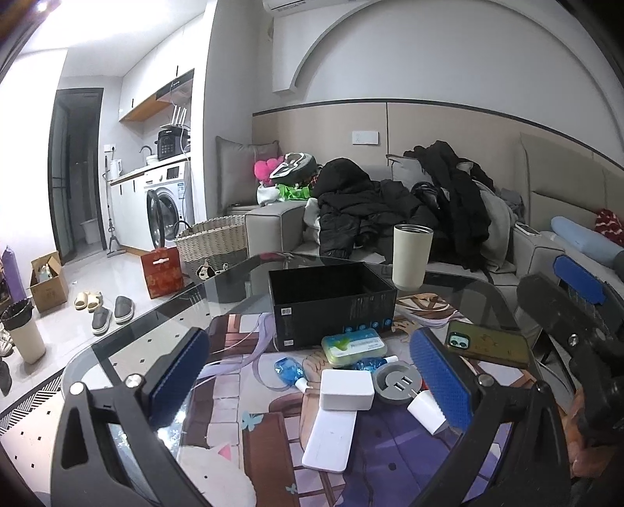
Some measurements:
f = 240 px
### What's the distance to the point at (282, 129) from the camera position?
1.572 m

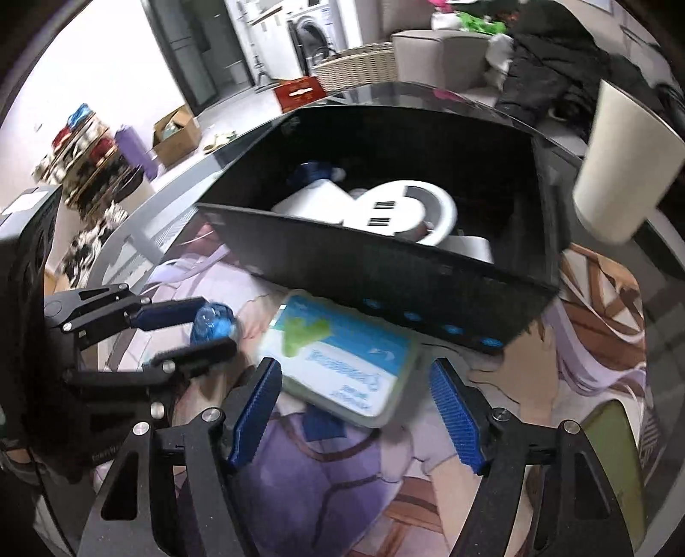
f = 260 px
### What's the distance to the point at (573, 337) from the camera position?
0.120 m

